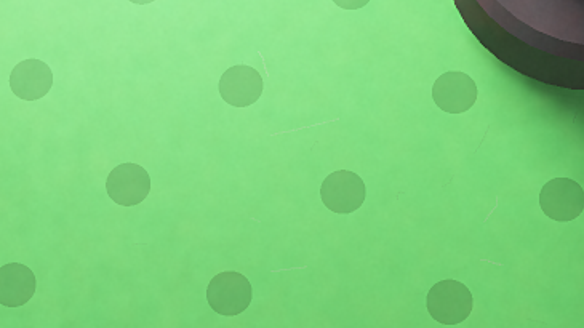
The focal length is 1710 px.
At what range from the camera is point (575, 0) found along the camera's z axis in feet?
1.80

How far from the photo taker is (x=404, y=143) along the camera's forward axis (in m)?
0.57

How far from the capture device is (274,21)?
0.59 metres

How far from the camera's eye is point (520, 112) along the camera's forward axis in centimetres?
57.5

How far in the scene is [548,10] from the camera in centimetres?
54.8

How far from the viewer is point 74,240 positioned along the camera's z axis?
567mm
